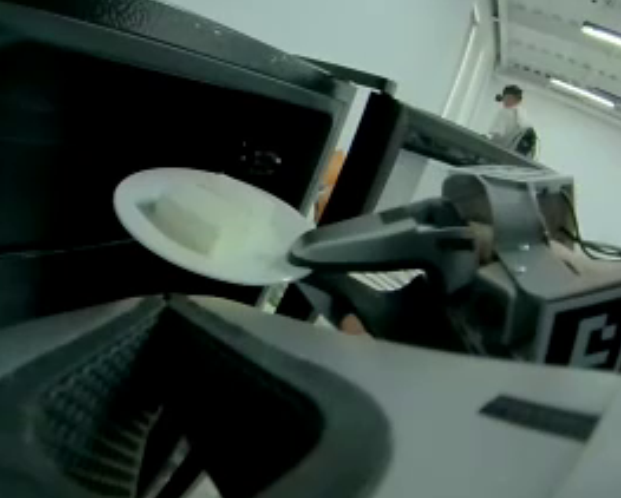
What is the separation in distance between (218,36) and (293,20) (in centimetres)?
85.8

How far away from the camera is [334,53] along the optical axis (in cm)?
112.5

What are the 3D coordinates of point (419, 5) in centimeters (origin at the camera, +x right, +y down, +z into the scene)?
(63.4, -113.9, 159.7)

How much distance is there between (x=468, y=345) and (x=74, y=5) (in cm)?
24.7

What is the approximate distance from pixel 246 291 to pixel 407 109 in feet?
0.857

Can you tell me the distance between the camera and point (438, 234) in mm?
217

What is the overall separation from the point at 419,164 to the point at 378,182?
88 mm

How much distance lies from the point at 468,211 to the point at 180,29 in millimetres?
194

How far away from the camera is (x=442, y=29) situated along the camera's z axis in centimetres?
213.4

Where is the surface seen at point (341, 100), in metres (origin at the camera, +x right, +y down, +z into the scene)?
(0.036, -0.139, 0.338)

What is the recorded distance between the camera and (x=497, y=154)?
437 mm

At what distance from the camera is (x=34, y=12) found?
0.078 meters

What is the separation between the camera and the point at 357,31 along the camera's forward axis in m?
1.188

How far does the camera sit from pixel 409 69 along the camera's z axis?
1.872 meters

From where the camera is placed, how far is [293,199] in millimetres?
382

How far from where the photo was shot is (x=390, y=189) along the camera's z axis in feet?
1.371

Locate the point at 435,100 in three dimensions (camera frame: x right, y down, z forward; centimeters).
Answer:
(104.3, -109.0, 278.2)
